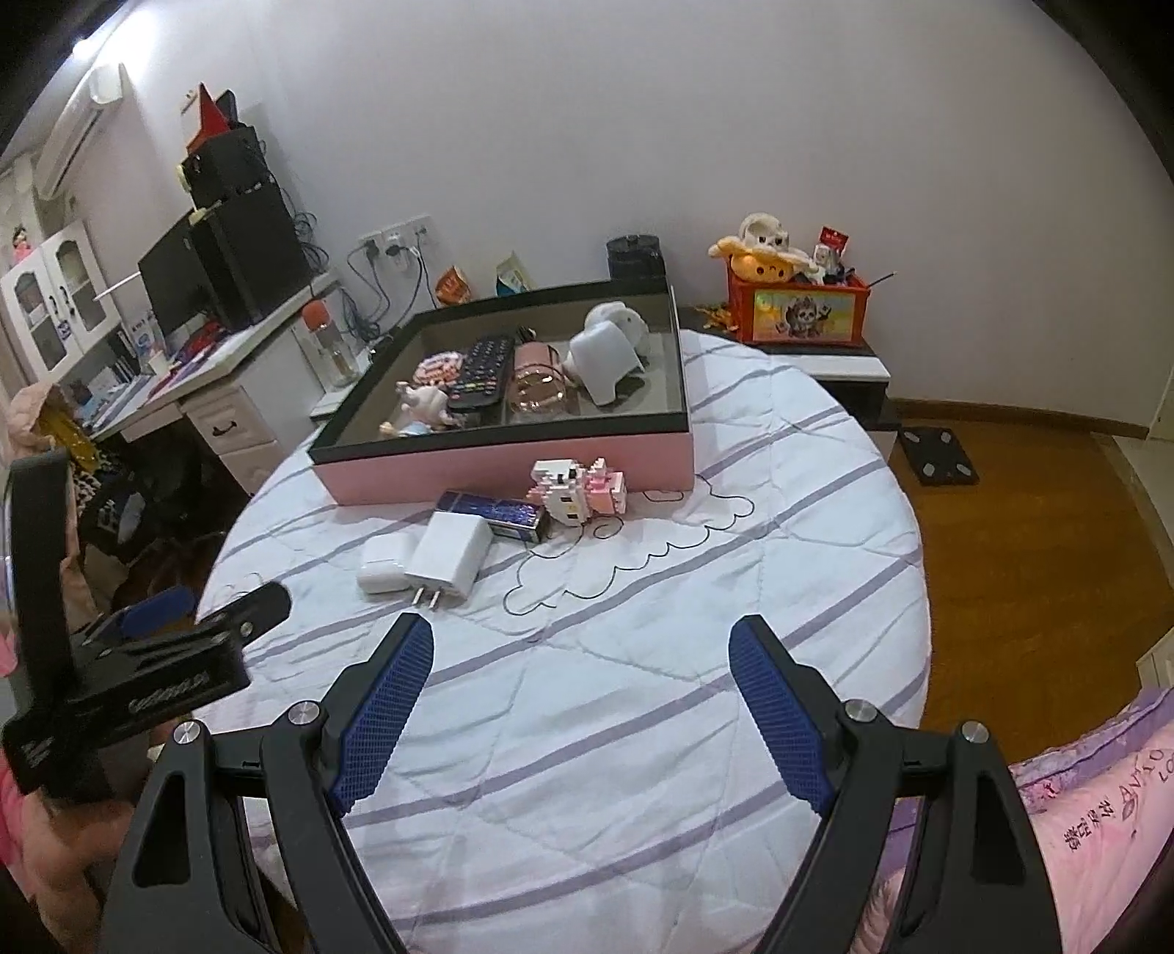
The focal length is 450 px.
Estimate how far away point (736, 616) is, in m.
0.216
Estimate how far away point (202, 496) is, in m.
1.347
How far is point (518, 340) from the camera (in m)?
0.448
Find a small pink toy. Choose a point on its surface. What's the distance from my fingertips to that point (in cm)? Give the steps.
Where the fingertips would meet: at (582, 627), depth ≈ 12.9 cm
Small pink toy: at (577, 492), depth ≈ 25.7 cm
Forward = object depth − fingertip depth = 25.7 − 12.9 = 12.8 cm
Right of the fingertips ≈ -0.2 cm
Down from the fingertips ≈ -4.3 cm
Distance = √(forward² + right² + down²) = √(12.8² + (-0.2)² + (-4.3)²) = 13.5 cm
